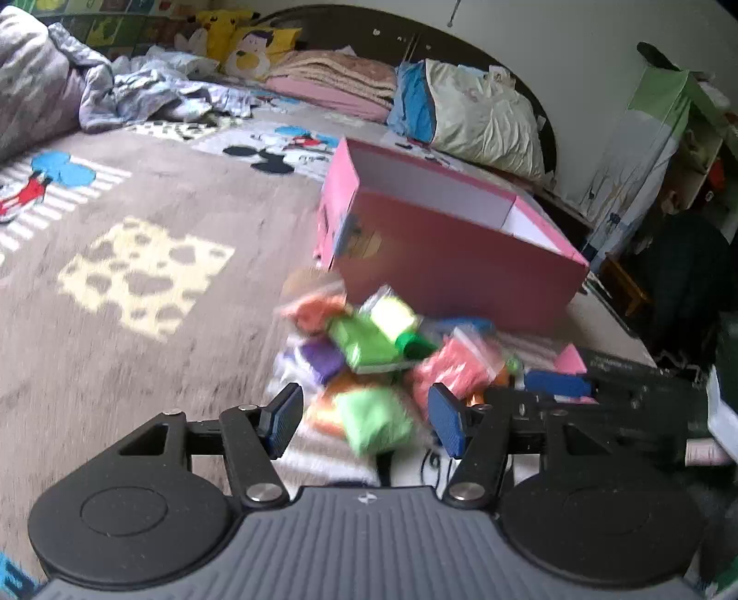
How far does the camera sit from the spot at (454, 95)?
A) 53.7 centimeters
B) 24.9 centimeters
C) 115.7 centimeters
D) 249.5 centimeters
C)

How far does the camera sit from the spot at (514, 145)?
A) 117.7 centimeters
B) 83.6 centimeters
A)

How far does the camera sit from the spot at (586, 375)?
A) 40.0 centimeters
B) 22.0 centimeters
B)

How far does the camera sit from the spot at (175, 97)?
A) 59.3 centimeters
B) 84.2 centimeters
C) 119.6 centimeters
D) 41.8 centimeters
A)

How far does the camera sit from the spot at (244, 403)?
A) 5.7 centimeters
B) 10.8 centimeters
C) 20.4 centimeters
C)

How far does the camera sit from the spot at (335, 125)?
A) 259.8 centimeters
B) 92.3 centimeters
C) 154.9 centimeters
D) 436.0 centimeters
B)

